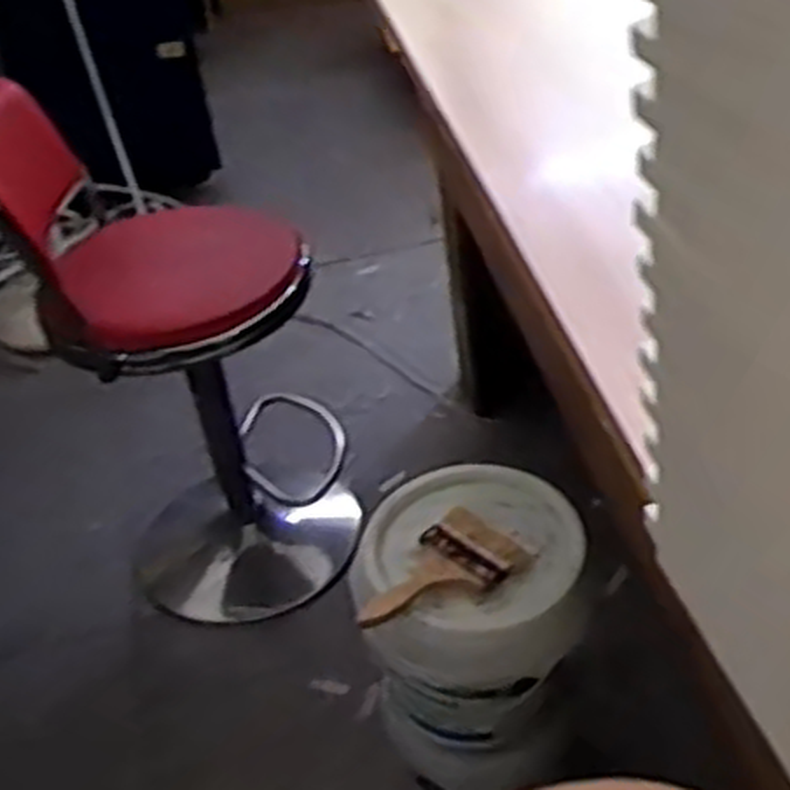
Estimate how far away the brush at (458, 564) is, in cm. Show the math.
Edge pixels: (357, 625), (507, 533)
Physical size across the view ≈ 18.9 cm
Apparent size = sqrt((507 - 357)^2 + (625 - 533)^2) = 176 px
Focal length ≈ 1070 px
Depth = focal length * physical size / apparent size = 1070 * 18.9 / 176 = 114.9 cm
